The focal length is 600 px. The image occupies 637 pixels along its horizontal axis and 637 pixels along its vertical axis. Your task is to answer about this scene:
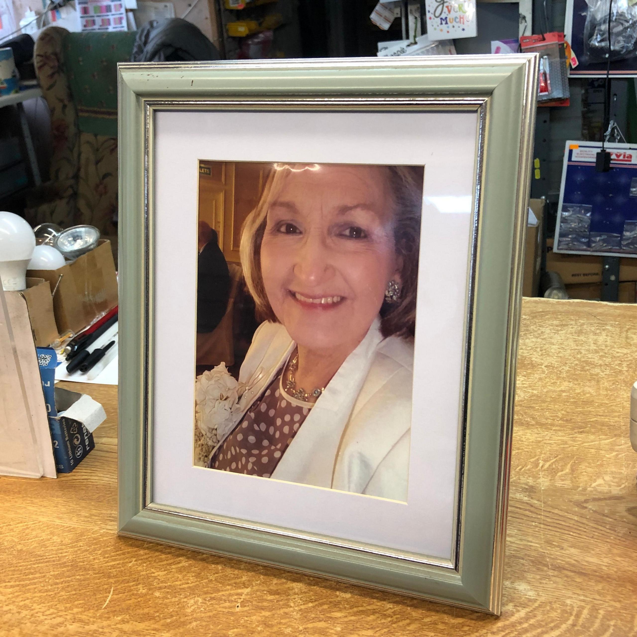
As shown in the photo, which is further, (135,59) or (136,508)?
(135,59)

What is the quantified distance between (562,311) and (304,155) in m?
0.59

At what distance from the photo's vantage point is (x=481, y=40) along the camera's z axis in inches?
71.7

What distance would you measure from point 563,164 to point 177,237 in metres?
1.73

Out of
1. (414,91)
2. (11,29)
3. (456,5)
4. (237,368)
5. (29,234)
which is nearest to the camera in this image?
(414,91)

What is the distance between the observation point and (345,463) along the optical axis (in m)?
0.43

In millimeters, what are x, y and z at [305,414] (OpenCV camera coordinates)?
(-9, 71, 446)

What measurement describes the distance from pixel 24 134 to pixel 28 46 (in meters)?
0.31

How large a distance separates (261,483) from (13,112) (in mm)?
2272

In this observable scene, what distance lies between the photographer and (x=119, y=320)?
47 centimetres

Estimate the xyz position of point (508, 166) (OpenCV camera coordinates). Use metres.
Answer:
(0.12, -0.09, 0.37)

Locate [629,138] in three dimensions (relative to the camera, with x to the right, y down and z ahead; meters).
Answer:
(0.94, -0.55, 1.83)

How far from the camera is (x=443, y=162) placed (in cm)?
38

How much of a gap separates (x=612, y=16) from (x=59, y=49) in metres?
1.73

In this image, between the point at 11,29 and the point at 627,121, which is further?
the point at 11,29

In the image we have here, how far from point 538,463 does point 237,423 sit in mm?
299

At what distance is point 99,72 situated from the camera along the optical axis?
1.99m

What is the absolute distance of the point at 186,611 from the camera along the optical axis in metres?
0.43

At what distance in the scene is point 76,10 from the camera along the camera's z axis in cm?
213

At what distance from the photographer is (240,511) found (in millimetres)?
464

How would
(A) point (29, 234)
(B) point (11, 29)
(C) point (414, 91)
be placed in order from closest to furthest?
(C) point (414, 91) < (A) point (29, 234) < (B) point (11, 29)

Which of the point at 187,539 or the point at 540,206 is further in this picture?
the point at 540,206

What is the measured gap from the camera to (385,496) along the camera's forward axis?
0.42 metres
